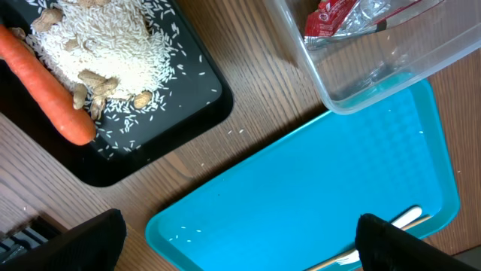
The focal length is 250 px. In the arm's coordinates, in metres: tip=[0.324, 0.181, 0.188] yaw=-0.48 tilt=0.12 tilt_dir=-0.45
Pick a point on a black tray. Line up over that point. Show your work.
Black tray: pixel (198, 106)
Spot straight below the gripper: (218, 89)
Offset right in the picture ≈ -0.024 m
Offset up in the picture ≈ -0.019 m
Picture right, in the arm's axes = (cos(yaw), sin(yaw)) = (cos(-0.48), sin(-0.48)) = (0.887, -0.462)
Picture up, in the arm's axes = (-sin(yaw), cos(yaw)) = (0.462, 0.887)
Move = offset right × picture right + offset up × picture up = -0.024 × (0.887, -0.462) + (-0.019) × (0.462, 0.887) = (-0.030, -0.006) m
New position = tip + move = (0.324, 0.181) + (-0.030, -0.006) = (0.294, 0.175) m
Distance to move = √((-0.030)² + (-0.006)²) = 0.031 m
Lined up before moving (within 0.02 m)? 0.031 ≥ 0.02, so no
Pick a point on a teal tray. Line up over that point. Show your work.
Teal tray: pixel (267, 218)
Spot straight below the gripper: (218, 89)
Offset right in the picture ≈ 0.067 m
Offset up in the picture ≈ -0.197 m
Picture right, in the arm's axes = (cos(yaw), sin(yaw)) = (cos(-0.48), sin(-0.48)) = (0.887, -0.462)
Picture up, in the arm's axes = (-sin(yaw), cos(yaw)) = (0.462, 0.887)
Move = offset right × picture right + offset up × picture up = 0.067 × (0.887, -0.462) + (-0.197) × (0.462, 0.887) = (-0.032, -0.206) m
New position = tip + move = (0.324, 0.181) + (-0.032, -0.206) = (0.292, -0.025) m
Distance to move = √((-0.032)² + (-0.206)²) = 0.208 m
Lined up before moving (within 0.02 m)? 0.208 ≥ 0.02, so no
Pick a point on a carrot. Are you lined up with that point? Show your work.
Carrot: pixel (72, 123)
Spot straight below the gripper: (218, 89)
Offset right in the picture ≈ -0.146 m
Offset up in the picture ≈ -0.022 m
Picture right, in the arm's axes = (cos(yaw), sin(yaw)) = (cos(-0.48), sin(-0.48)) = (0.887, -0.462)
Picture up, in the arm's axes = (-sin(yaw), cos(yaw)) = (0.462, 0.887)
Move = offset right × picture right + offset up × picture up = -0.146 × (0.887, -0.462) + (-0.022) × (0.462, 0.887) = (-0.140, 0.048) m
New position = tip + move = (0.324, 0.181) + (-0.140, 0.048) = (0.184, 0.229) m
Distance to move = √((-0.140)² + 0.048²) = 0.148 m
Lined up (within 0.02 m)? 0.148 ≥ 0.02, so no
